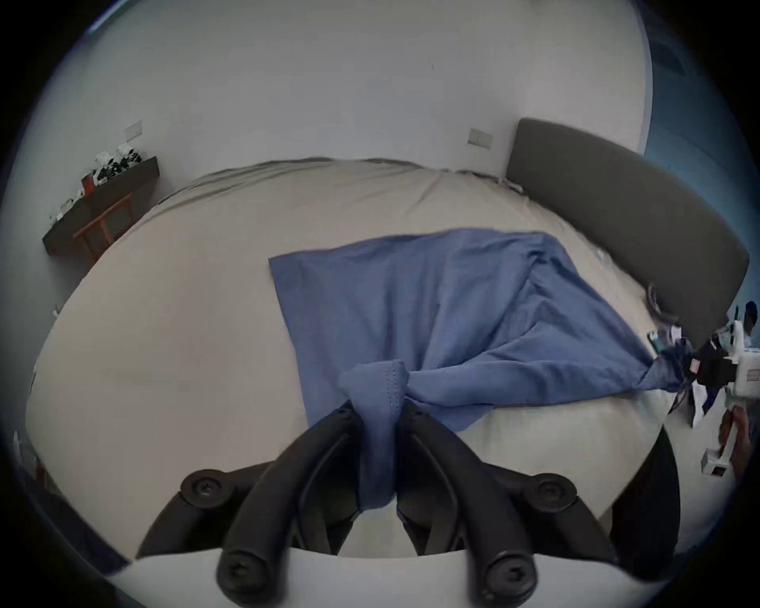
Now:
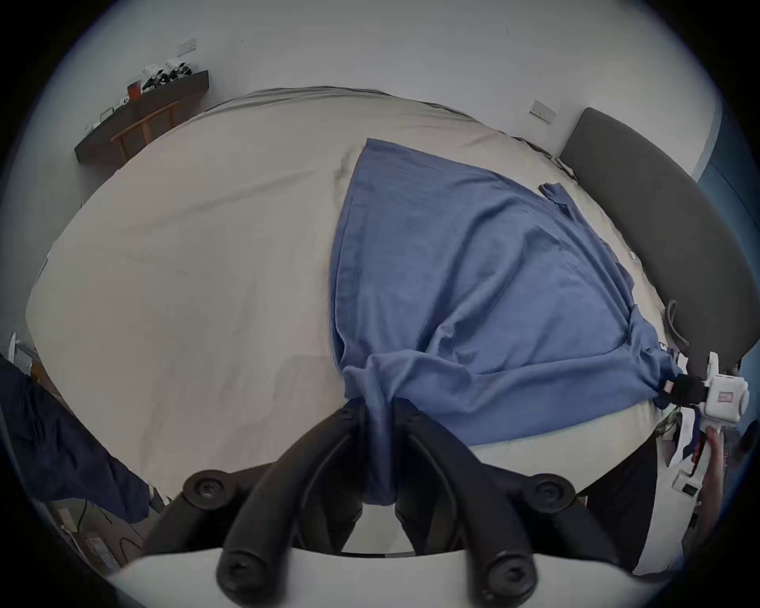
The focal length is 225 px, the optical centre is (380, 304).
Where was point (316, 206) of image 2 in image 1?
[275, 351]
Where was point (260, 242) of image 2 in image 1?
[233, 405]
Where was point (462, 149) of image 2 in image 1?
[411, 213]
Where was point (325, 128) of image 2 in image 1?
[271, 228]
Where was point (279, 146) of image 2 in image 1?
[228, 263]
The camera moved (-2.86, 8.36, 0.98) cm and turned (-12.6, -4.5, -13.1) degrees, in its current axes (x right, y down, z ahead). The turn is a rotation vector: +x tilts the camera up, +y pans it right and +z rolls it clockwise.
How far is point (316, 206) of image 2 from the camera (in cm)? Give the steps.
In image 1: (275, 351)
Lens distortion: too large to triangulate
Estimated depth ≈ 22.8 cm
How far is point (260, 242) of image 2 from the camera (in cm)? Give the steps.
In image 1: (233, 405)
Lens distortion: too large to triangulate
Estimated depth ≈ 19.0 cm
